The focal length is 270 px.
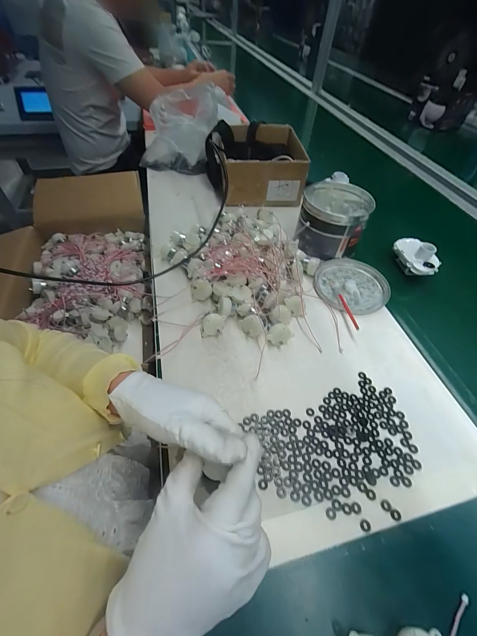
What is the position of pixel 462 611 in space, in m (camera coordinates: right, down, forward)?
(0.198, 0.259, 0.241)

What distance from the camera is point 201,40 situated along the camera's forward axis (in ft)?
6.02

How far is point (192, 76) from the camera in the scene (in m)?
1.02

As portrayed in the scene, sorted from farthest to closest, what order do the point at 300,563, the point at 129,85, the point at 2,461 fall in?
the point at 129,85 → the point at 300,563 → the point at 2,461

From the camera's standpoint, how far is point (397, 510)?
0.942 feet

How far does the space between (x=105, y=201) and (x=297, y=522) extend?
2.495ft

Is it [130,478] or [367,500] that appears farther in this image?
[130,478]

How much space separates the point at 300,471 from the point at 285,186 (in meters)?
0.56

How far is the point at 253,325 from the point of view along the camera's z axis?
1.330ft

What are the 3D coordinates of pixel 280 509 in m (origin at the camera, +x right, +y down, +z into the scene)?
(0.044, 0.199, 0.284)

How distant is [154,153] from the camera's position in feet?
2.37

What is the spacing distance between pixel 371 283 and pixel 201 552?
47.8cm

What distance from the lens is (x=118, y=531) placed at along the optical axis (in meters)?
0.26

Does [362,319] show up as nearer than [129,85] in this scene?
Yes

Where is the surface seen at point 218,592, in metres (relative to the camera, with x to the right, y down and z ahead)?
(-0.013, 0.175, 0.174)

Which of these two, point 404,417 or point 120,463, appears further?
point 404,417

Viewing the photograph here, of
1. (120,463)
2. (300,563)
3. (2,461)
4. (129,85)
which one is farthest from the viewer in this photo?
(129,85)

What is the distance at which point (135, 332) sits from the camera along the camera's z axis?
614 millimetres

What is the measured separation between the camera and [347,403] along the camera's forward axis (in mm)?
359

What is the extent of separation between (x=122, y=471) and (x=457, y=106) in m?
1.56

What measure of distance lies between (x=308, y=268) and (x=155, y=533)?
0.43 metres

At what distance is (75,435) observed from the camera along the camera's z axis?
0.25 m

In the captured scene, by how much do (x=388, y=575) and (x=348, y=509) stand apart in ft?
0.19
